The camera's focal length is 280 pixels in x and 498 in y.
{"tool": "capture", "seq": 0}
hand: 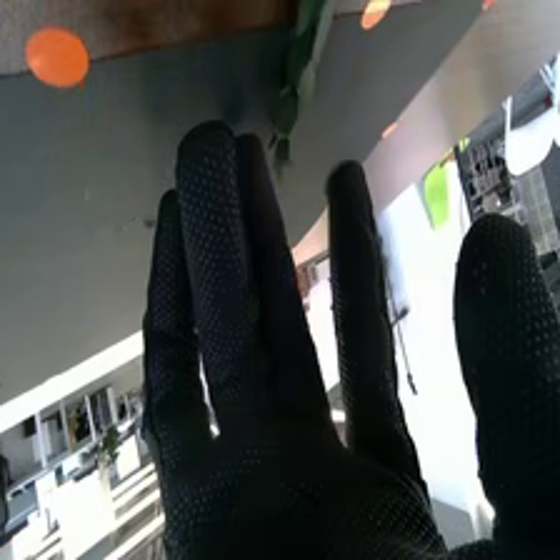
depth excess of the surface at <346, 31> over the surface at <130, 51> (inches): 1.3
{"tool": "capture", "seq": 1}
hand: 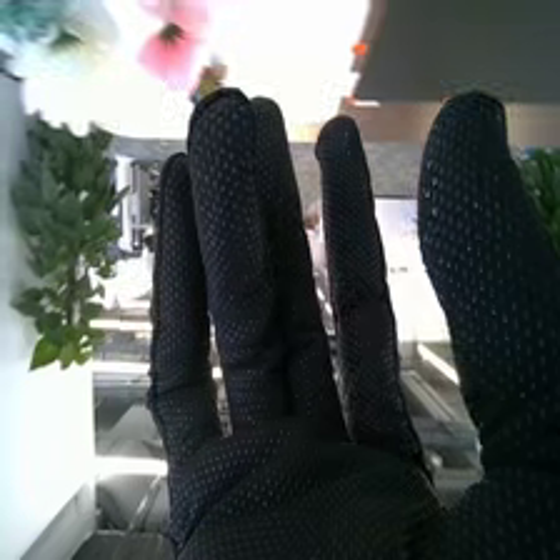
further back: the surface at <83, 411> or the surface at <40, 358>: surface at <83, 411>
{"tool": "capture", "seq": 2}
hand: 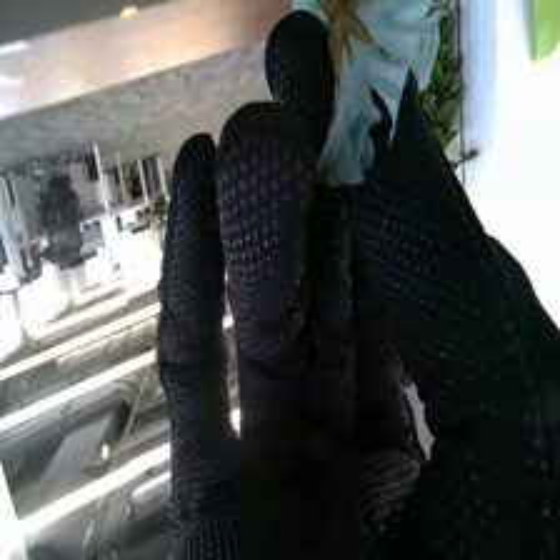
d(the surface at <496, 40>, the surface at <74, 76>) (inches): 114.2
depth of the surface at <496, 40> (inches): 88.7
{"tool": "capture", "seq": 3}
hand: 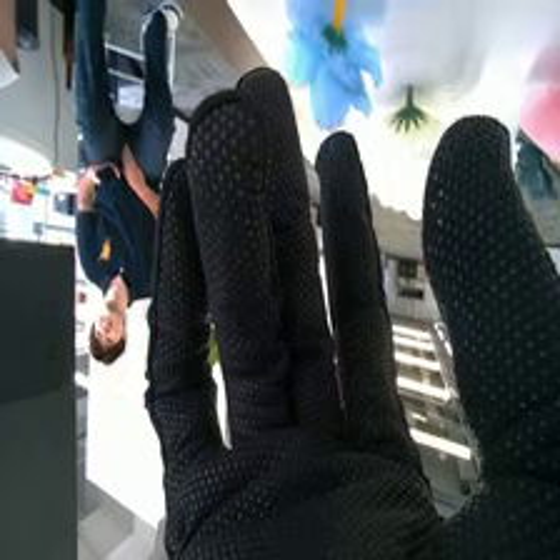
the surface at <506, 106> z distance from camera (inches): 6.6
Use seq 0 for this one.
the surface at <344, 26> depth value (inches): 4.3
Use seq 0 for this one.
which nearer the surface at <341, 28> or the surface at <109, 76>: surface at <109, 76>
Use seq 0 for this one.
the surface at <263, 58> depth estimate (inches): 4.0
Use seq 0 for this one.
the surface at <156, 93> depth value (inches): 3.7
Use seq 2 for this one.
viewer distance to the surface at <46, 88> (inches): 12.4
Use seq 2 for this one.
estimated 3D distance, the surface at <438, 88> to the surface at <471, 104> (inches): 12.0
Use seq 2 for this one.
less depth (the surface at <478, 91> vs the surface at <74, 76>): surface at <74, 76>
